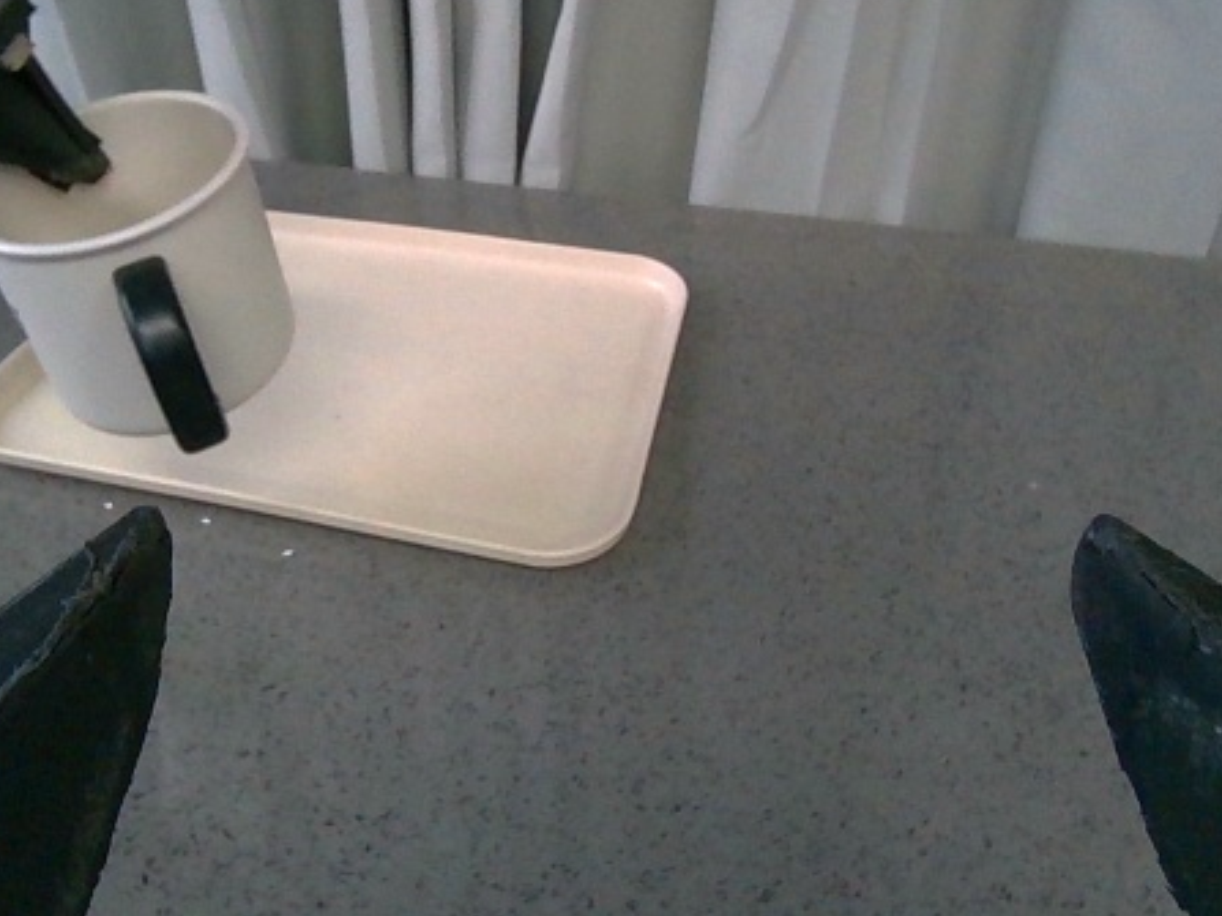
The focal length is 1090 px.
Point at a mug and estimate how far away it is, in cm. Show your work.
Location: (140, 280)
Edge pixels: (32, 340), (263, 216)
Apparent span = √((263 − 32)² + (340 − 216)²) = 262 px
Real span ≈ 9.0 cm
Depth = focal length × real span ÷ apparent span = 1090 × 9.0 ÷ 262 = 37.4 cm
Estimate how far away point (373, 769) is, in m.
0.347
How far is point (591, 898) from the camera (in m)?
0.311
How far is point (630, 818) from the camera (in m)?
0.331
